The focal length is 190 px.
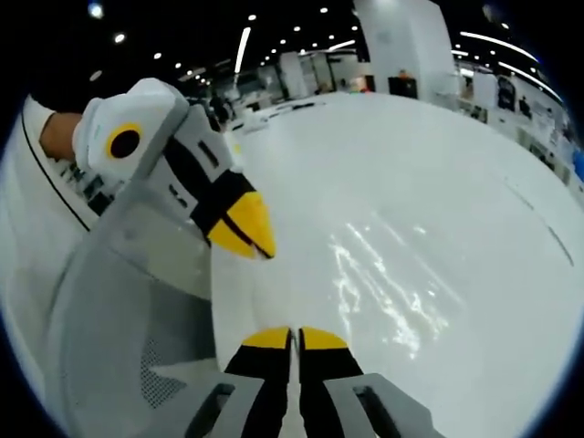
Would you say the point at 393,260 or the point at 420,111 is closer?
the point at 393,260

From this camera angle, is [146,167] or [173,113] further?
[146,167]

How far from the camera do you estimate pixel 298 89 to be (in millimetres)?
3999

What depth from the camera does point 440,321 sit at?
13.3cm

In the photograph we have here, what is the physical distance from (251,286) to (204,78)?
5.46 meters

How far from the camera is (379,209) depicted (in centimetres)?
25.9

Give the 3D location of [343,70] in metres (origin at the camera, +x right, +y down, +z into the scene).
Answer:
(1.247, -3.997, 3.371)

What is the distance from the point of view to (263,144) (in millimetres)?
596

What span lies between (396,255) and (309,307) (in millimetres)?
115

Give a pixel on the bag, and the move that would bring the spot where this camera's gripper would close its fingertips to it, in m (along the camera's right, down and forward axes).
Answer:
(383, 283), offset (0.084, -0.003, 0.054)

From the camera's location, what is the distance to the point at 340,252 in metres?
0.22

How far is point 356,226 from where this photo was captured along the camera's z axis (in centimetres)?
24.6

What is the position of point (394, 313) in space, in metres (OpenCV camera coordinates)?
(0.098, 0.078, 0.156)

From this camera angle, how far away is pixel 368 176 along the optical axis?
324 mm

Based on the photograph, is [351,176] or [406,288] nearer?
[406,288]

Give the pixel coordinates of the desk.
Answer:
[474,182]

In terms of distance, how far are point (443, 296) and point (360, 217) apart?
152mm

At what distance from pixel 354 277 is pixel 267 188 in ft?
0.81

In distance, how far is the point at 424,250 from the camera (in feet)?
0.63
